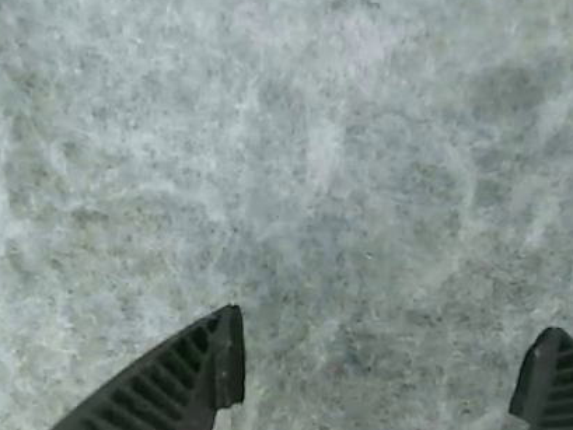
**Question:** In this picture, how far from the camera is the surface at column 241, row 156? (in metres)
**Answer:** 0.142

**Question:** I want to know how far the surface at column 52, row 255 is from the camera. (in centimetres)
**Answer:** 13.9

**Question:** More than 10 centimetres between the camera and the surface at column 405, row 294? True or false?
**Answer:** true

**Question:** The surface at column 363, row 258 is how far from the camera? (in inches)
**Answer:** 5.7

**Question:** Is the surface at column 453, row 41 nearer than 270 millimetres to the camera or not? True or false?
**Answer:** true

